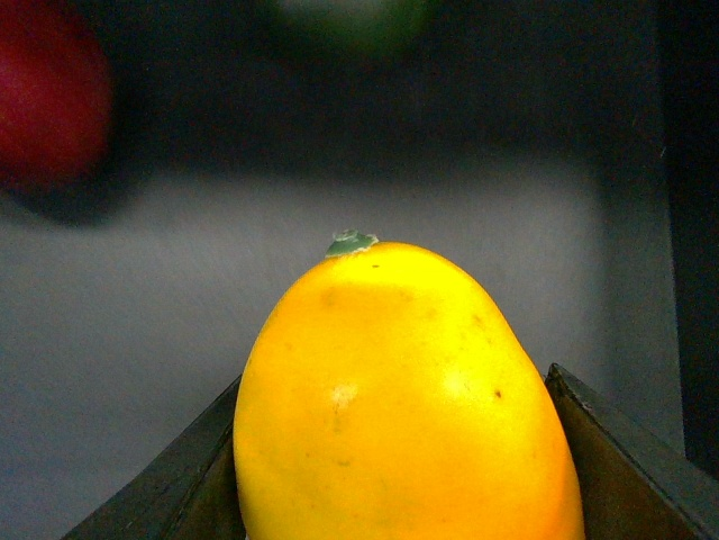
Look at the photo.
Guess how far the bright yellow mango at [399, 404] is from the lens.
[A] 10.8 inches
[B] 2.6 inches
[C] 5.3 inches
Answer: B
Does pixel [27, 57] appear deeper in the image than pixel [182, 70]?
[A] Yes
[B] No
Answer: B
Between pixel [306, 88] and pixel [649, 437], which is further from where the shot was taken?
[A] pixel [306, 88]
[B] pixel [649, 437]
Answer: A
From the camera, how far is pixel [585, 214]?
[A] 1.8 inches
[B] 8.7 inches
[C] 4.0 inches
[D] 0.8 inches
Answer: B
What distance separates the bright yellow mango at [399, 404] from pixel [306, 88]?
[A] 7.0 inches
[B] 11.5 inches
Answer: A
